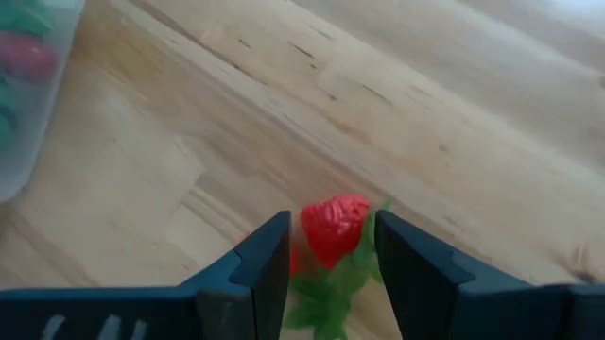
Q: Which of these is closer to the viewer: point (95, 218) or point (405, 277)? Answer in a sentence.
A: It looks like point (405, 277) is nearer.
Q: Which of these is closer to the viewer: point (303, 289) or point (156, 80)? Answer in a sentence.
A: It looks like point (303, 289) is nearer.
Q: Which of these is closer to the viewer: point (278, 36) or point (397, 261)? Answer in a sentence.
A: It looks like point (397, 261) is nearer.
Q: Estimate the camera's range to point (458, 170). Answer in a sentence.
A: That's 140 millimeters.
